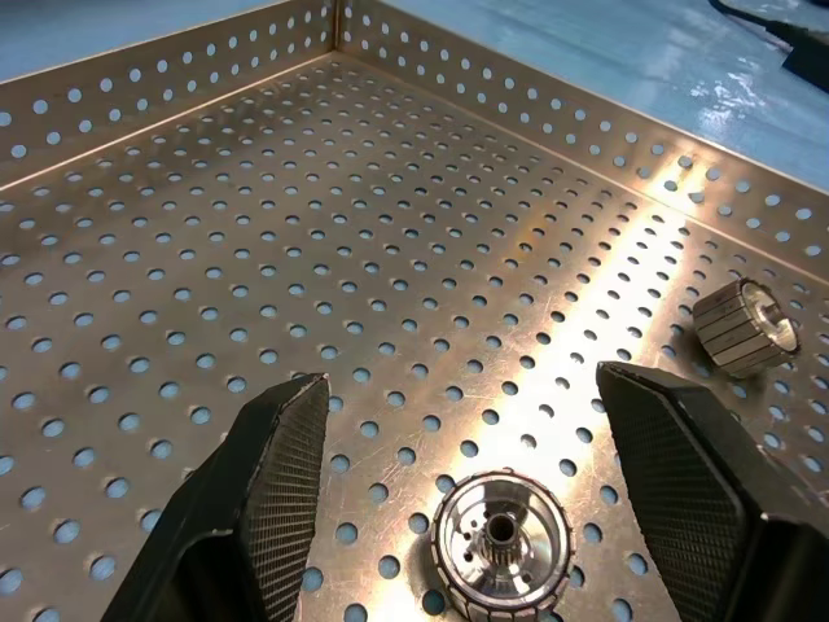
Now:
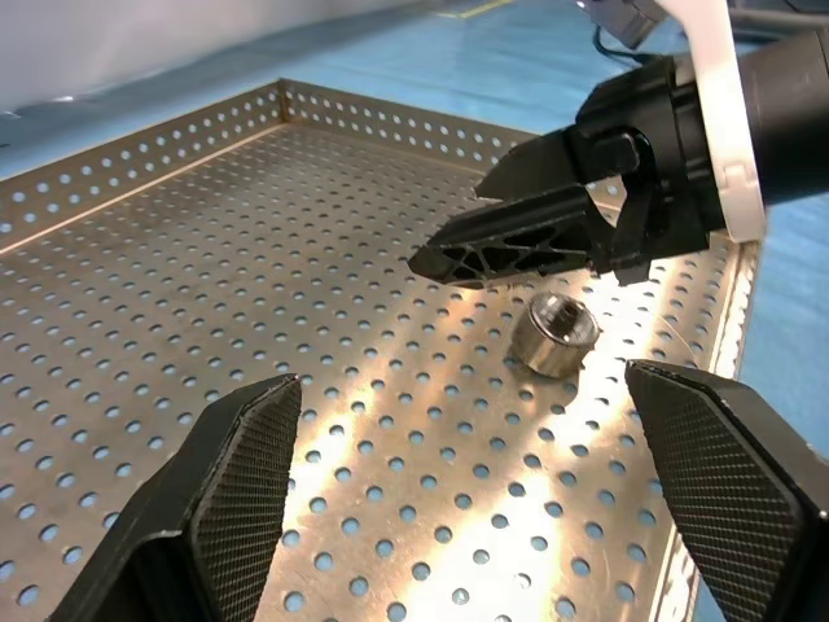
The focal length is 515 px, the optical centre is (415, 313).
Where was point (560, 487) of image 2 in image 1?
out of view
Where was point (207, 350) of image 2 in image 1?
hidden
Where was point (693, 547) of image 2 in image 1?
on the gripper
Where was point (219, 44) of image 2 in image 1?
out of view
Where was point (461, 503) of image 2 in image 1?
out of view
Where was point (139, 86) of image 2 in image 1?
out of view
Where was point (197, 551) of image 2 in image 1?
on the gripper
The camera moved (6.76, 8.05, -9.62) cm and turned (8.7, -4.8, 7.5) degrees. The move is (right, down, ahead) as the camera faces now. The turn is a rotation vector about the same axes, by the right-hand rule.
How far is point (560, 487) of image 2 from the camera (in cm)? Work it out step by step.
Match in image 1: out of view, so can't triangulate
Depth ~ 19.3 cm
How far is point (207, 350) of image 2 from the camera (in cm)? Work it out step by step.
Match in image 1: hidden, so can't triangulate
Depth ~ 24.5 cm
